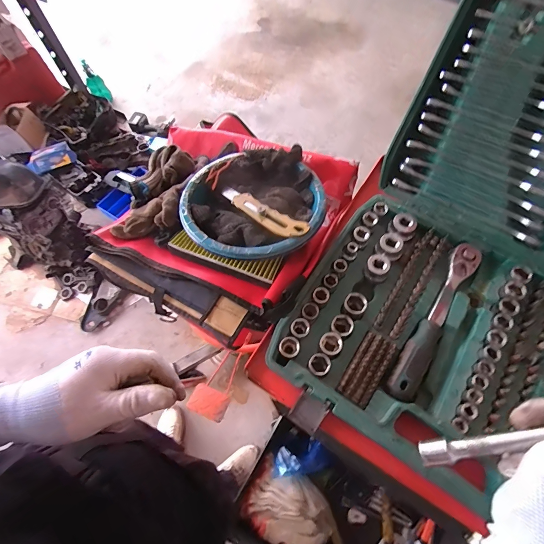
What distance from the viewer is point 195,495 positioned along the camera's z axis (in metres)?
0.490

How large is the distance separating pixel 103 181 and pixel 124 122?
593 mm

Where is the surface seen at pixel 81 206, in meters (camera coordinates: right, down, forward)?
(-1.074, -0.371, 1.823)

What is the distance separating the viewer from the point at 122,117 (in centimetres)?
220.6

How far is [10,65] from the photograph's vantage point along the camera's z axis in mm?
1806

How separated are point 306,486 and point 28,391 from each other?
909 mm

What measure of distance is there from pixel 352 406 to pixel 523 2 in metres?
0.502

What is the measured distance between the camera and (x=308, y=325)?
41.9 cm

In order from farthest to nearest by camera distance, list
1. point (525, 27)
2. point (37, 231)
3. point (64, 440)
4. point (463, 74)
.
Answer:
point (37, 231) > point (463, 74) > point (525, 27) > point (64, 440)

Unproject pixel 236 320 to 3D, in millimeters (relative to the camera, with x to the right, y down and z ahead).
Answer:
(-51, 69, 461)

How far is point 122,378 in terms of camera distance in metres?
0.294

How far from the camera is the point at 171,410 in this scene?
1328 millimetres

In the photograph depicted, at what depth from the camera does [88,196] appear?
69.77 inches

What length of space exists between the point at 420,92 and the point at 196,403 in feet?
3.218

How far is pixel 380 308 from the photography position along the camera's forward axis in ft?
1.475

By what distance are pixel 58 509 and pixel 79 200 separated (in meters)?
1.867

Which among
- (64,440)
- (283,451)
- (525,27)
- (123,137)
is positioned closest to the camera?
(64,440)

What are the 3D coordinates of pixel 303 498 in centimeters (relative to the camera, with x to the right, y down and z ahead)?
(9.1, 65.8, 93.9)

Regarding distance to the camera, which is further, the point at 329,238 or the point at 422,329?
the point at 329,238

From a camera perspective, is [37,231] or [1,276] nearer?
[37,231]

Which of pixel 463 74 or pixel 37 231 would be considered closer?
pixel 463 74

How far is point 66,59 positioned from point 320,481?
258.8cm

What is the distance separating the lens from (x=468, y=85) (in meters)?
0.424
